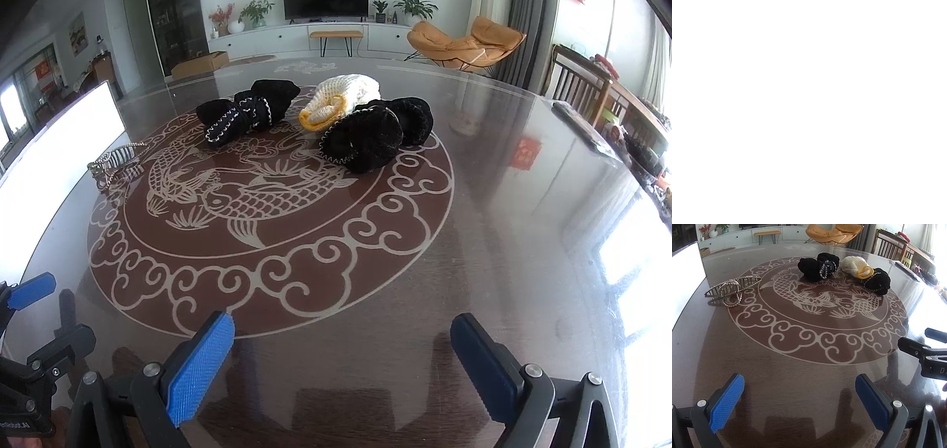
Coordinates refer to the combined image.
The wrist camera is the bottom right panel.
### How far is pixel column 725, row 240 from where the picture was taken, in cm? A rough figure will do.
170 centimetres

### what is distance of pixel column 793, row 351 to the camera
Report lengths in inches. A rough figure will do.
5 inches

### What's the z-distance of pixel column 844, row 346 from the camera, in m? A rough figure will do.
0.15 metres

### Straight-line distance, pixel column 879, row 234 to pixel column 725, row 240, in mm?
2856 millimetres

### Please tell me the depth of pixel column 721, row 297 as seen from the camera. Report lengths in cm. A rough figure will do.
18 centimetres

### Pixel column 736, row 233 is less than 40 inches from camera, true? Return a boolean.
false

